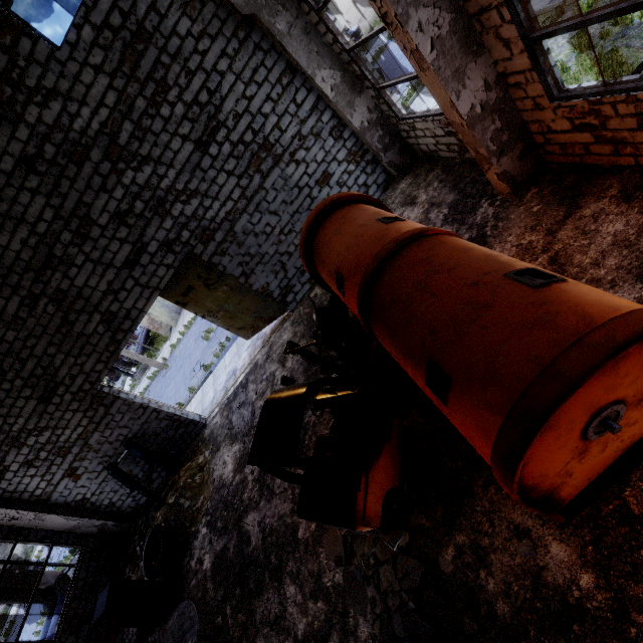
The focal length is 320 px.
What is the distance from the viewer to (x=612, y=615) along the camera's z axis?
3133 millimetres

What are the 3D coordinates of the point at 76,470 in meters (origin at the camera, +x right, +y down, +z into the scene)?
(-8.75, 5.34, 11.50)

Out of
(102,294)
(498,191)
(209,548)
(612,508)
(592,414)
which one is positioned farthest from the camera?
(102,294)

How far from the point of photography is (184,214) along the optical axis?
8.80 metres

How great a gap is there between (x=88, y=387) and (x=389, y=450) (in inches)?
389

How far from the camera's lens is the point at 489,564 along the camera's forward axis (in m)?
4.01

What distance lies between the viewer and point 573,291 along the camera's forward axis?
2.93 metres

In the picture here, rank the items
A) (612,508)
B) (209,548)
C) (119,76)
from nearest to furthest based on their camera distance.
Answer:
(612,508), (119,76), (209,548)

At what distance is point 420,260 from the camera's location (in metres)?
4.28

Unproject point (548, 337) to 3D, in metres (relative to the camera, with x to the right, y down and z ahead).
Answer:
(1.87, 0.13, 2.65)

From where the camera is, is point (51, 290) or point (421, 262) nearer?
point (421, 262)

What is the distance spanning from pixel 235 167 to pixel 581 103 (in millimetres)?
7340

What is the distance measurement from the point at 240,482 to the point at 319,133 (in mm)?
10001

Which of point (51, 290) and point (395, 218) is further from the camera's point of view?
point (51, 290)

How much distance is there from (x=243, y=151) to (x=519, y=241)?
6999 millimetres

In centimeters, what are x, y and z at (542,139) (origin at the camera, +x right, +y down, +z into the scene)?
(386, -319, 563)

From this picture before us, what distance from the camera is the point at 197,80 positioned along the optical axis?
7.59 metres

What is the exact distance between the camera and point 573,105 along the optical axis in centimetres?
466

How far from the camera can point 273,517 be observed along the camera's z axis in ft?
23.7

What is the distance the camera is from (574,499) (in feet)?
11.8

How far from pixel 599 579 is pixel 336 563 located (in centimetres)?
372

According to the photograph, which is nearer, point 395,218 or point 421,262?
point 421,262

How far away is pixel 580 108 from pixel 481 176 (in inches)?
105
